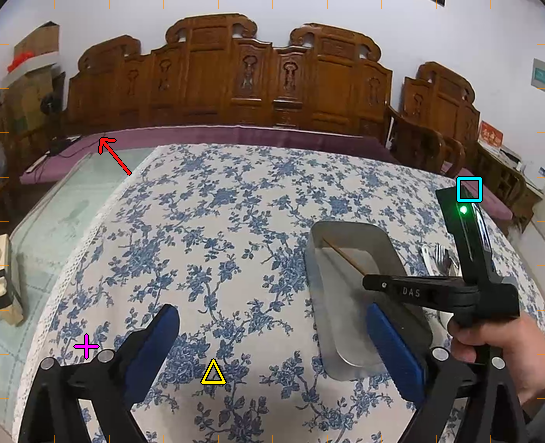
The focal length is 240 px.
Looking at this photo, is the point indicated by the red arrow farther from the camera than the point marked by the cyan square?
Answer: yes
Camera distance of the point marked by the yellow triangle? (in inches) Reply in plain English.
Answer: About 8.3 in.
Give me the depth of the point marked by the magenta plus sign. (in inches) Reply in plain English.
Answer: The camera is 7.7 in from the point marked by the magenta plus sign.
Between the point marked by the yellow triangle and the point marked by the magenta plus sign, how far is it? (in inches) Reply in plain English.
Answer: Best guess: 6.7 in.
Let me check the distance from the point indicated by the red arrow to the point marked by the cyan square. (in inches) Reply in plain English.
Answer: Roughly 80.7 in.
